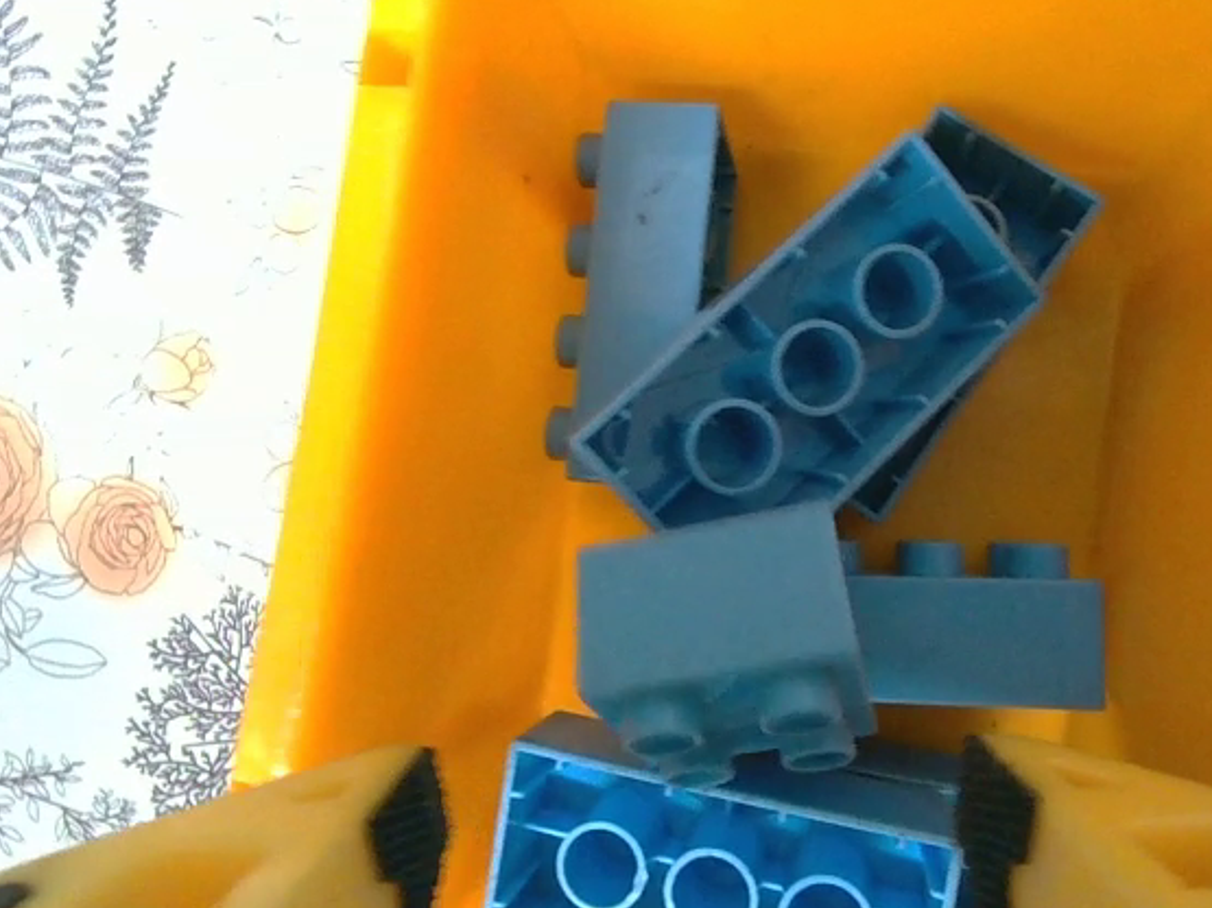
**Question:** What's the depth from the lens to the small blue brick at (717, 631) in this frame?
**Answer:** Somewhere near 0.10 metres.

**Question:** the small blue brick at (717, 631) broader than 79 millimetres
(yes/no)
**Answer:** no

